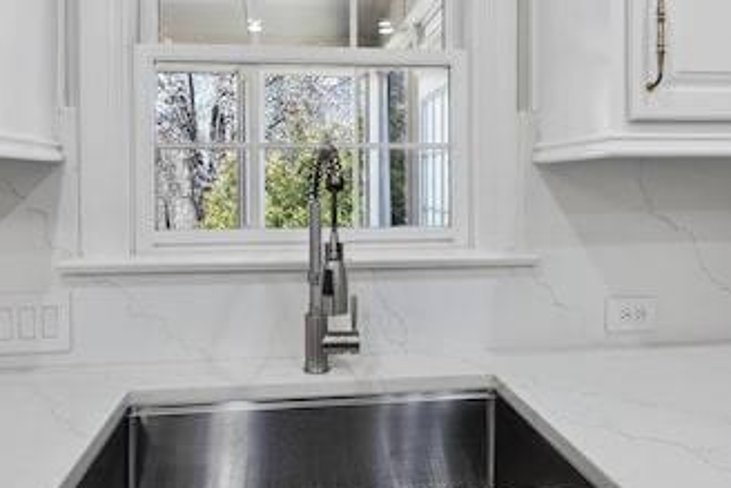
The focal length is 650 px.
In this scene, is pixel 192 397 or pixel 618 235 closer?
pixel 192 397

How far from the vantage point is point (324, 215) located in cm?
152

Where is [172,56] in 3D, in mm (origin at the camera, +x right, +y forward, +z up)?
(-425, 1374, 413)

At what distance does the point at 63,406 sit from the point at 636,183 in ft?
4.21

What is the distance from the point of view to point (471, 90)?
4.85 feet

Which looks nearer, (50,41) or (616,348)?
(50,41)

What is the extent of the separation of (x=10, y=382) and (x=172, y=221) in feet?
1.48

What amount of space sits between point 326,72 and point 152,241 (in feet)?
1.80

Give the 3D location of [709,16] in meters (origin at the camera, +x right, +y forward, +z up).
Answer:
(0.62, 1.16, 0.41)

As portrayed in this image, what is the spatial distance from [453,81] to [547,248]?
438mm

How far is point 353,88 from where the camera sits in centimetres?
150

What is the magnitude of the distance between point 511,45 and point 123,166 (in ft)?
2.93

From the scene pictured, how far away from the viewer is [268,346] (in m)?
1.40

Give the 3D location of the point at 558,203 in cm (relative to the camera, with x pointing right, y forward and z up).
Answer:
(44, 149, 10)

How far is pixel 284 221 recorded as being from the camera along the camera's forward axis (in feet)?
4.91

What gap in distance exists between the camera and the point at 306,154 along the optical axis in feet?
4.91

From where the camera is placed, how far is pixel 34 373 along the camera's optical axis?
1315 mm

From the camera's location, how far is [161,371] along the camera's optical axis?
133cm

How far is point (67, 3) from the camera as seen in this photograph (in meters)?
1.29

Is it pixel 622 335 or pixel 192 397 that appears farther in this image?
pixel 622 335

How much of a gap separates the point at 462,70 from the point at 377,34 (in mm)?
220
